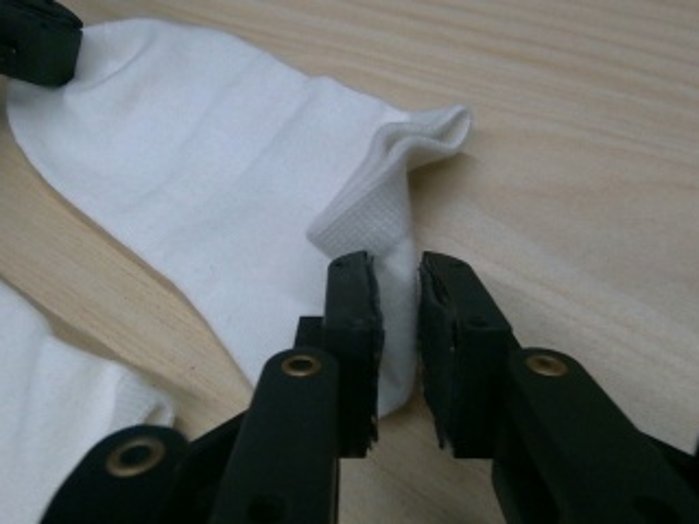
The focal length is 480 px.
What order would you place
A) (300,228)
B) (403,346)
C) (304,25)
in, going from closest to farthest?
(403,346) < (300,228) < (304,25)

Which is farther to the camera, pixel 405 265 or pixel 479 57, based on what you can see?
pixel 479 57

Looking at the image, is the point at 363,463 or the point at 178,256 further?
the point at 178,256

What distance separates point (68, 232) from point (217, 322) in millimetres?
70

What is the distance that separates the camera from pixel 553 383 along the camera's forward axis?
2.46 inches

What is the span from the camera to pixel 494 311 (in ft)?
0.25

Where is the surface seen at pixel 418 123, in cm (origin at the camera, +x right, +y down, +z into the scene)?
(1.7, -3.5, 11.9)

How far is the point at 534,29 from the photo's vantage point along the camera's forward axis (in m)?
0.15

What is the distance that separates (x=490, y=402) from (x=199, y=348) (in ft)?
0.27

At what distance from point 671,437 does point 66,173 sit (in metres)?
0.19

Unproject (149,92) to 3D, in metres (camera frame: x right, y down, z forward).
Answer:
(-0.069, -0.059, 0.165)

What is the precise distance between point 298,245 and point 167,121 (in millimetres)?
79

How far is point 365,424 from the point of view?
7.3 cm

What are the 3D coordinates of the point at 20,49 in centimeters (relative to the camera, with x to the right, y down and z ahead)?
(-11.0, -7.1, 15.8)

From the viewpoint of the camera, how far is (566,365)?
66 millimetres

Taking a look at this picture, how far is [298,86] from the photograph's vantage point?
0.495 ft

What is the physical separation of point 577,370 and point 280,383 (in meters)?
0.04

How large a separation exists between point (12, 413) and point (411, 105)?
0.14 m

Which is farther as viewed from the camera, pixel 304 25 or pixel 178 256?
pixel 304 25

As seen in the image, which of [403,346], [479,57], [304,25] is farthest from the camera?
[304,25]

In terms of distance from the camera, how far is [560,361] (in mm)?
67

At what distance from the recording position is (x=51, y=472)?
0.12 meters

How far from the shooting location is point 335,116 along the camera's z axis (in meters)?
0.14
